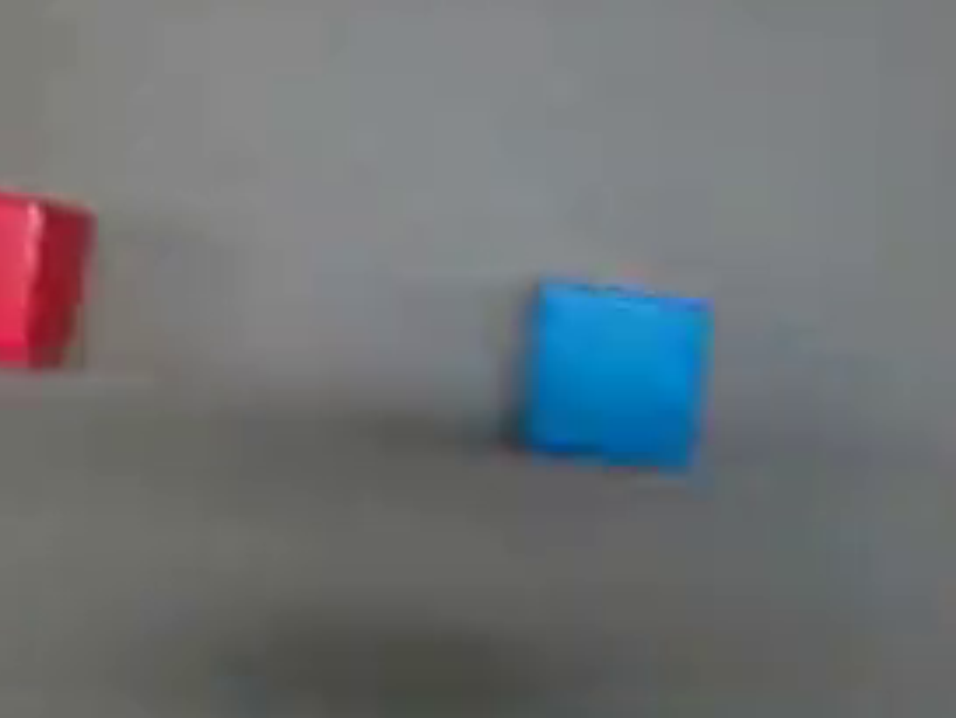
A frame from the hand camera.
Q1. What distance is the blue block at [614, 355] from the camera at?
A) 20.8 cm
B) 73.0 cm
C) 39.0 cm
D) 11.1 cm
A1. C

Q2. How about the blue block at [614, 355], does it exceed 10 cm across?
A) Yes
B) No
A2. B

